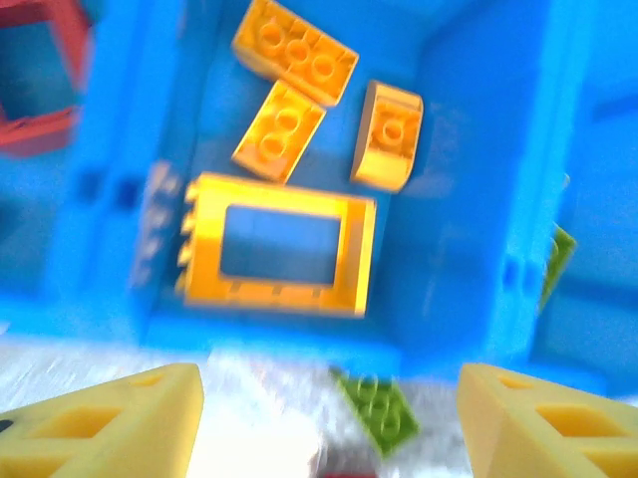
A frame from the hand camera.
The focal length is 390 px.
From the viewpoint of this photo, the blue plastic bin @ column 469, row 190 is 18 cm away.
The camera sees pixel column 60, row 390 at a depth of 21 cm.
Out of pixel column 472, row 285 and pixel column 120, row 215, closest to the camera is pixel column 120, row 215.
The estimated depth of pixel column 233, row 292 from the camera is 21 cm.
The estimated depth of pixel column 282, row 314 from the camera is 20 cm.
